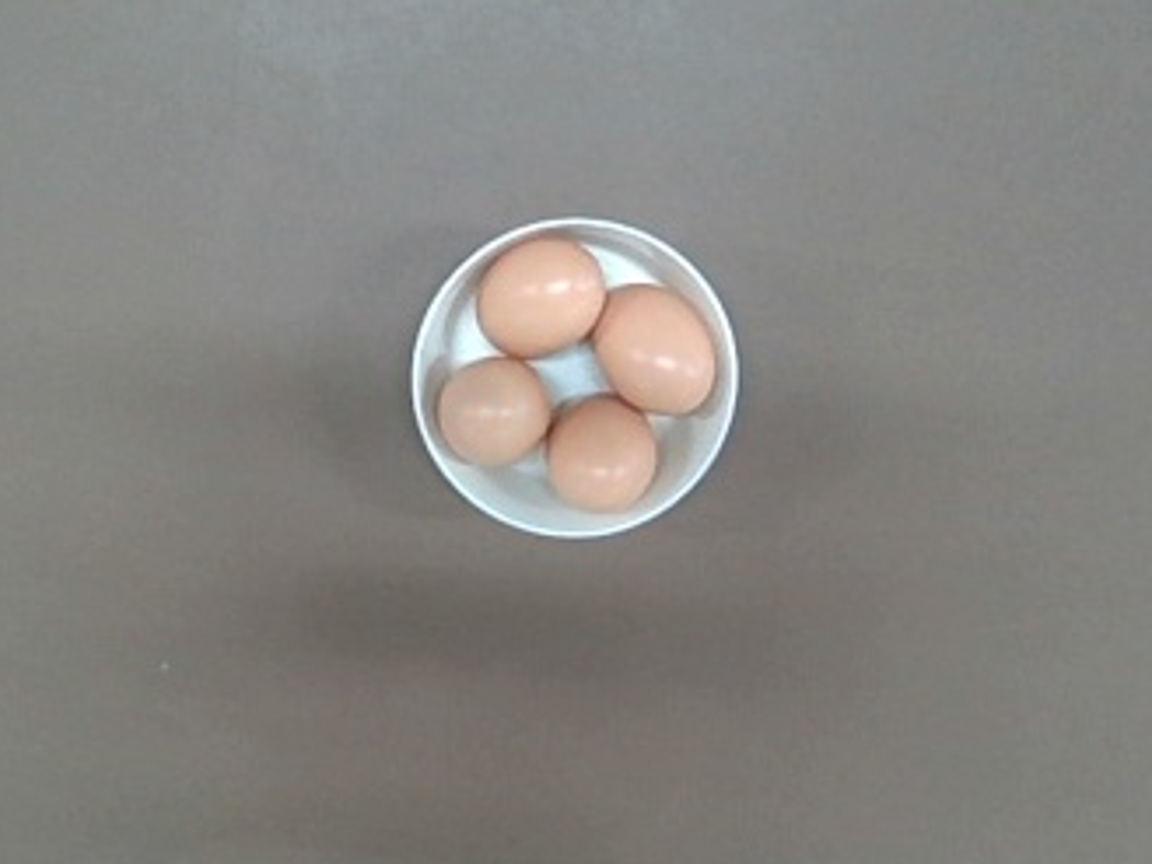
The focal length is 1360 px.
1. If a gripper can open just wide enough to grasp the white bowl @ x=519, y=498, can it open wide enough to grasp the egg @ x=540, y=292?
Yes
2. If a list named the egg @ x=540, y=292 as the bulky one and the white bowl @ x=519, y=498 as the compact one, would the list contain an error?
Yes
